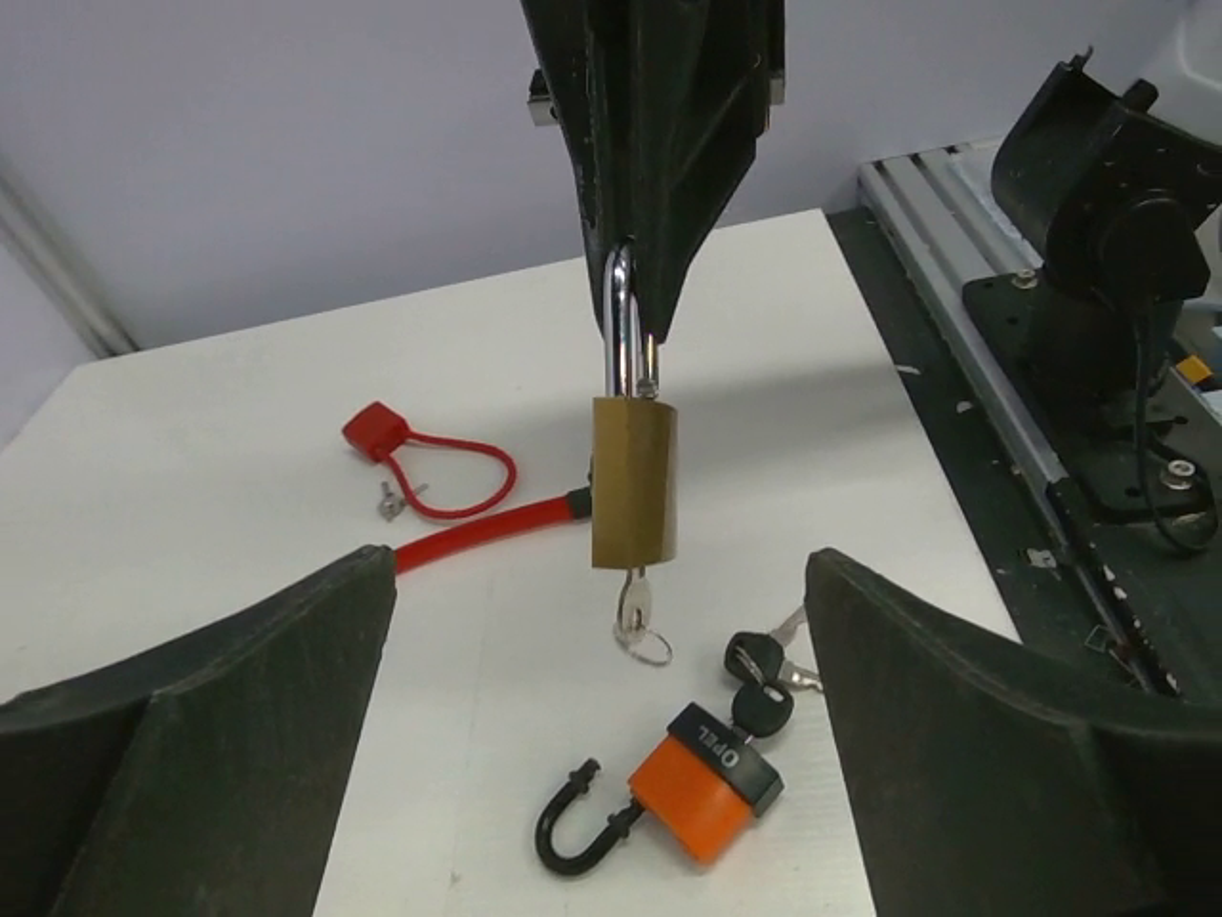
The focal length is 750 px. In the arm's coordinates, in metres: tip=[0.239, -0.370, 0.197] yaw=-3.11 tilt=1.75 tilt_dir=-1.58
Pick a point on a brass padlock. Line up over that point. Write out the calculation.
Brass padlock: at (634, 428)
Where the gripper would land: (717, 901)
Offset right in the picture ≈ 0.011 m (measured parallel to the ground, though from here the point appears left of the landing spot)
Offset up in the picture ≈ 0.031 m
Picture right, in the arm's axes = (cos(yaw), sin(yaw)) = (cos(-3.11), sin(-3.11)) = (-1.000, -0.032)
Picture up, in the arm's axes = (-sin(yaw), cos(yaw)) = (0.032, -1.000)
Move = offset right * picture right + offset up * picture up = 0.011 * (-1.000, -0.032) + 0.031 * (0.032, -1.000) = (-0.010, -0.031) m
New position = tip + move = (0.239, -0.370) + (-0.010, -0.031) = (0.229, -0.401) m
Distance to move = sqrt((-0.010)^2 + (-0.031)^2) = 0.033 m
Already lined up (within 0.02 m)? 0.033 >= 0.02, so no
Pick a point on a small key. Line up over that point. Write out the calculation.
Small key: at (760, 711)
Where the gripper would land: (717, 901)
Offset right in the picture ≈ 0.027 m
Offset up in the picture ≈ 0.060 m
Picture right, in the arm's axes = (cos(yaw), sin(yaw)) = (cos(-3.11), sin(-3.11)) = (-1.000, -0.032)
Picture up, in the arm's axes = (-sin(yaw), cos(yaw)) = (0.032, -1.000)
Move = offset right * picture right + offset up * picture up = 0.027 * (-1.000, -0.032) + 0.060 * (0.032, -1.000) = (-0.025, -0.061) m
New position = tip + move = (0.239, -0.370) + (-0.025, -0.061) = (0.214, -0.431) m
Distance to move = sqrt((-0.025)^2 + (-0.061)^2) = 0.066 m
Already lined up (within 0.02 m)? 0.066 >= 0.02, so no
